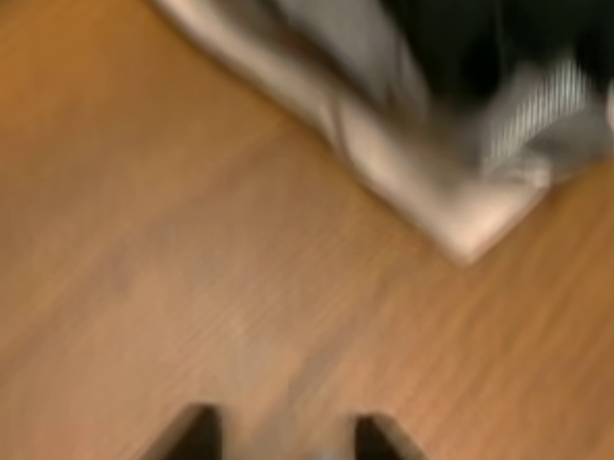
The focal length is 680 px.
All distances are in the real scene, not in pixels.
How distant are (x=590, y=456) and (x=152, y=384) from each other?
7.80 inches

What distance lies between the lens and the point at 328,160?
0.34 m

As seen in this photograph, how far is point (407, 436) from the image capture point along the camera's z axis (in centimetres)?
30.3

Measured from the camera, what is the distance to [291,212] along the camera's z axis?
331mm

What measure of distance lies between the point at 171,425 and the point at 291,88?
17.5 centimetres

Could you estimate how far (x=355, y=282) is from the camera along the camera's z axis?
32.3cm

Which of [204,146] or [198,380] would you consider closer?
[198,380]

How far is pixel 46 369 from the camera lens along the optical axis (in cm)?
29.8

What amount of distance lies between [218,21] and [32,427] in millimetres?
217

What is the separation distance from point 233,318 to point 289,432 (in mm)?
56

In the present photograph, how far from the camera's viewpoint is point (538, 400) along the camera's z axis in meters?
0.31

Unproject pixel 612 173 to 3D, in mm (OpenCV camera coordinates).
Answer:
(159, -30, 354)

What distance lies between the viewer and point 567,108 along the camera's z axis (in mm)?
282

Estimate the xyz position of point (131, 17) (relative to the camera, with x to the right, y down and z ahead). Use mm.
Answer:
(-96, -115, 358)

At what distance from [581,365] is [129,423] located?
0.683 ft

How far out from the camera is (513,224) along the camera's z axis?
340 millimetres

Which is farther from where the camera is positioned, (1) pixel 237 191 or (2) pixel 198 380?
(1) pixel 237 191

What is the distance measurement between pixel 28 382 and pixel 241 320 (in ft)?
0.32

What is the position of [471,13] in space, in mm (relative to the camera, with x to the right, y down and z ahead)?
(59, -78, 239)

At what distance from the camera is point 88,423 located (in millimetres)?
292

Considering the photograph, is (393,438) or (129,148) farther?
(129,148)
